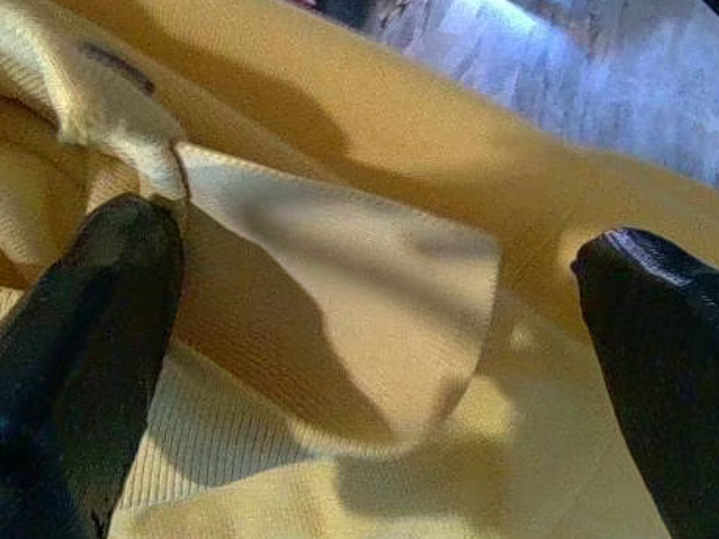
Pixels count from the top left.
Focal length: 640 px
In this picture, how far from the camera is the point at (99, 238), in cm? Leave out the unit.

8.0

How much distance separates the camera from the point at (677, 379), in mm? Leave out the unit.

81

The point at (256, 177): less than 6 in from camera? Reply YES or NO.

YES

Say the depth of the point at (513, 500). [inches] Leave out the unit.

5.4

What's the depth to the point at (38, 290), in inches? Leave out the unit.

2.8

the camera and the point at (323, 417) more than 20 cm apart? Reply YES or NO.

NO

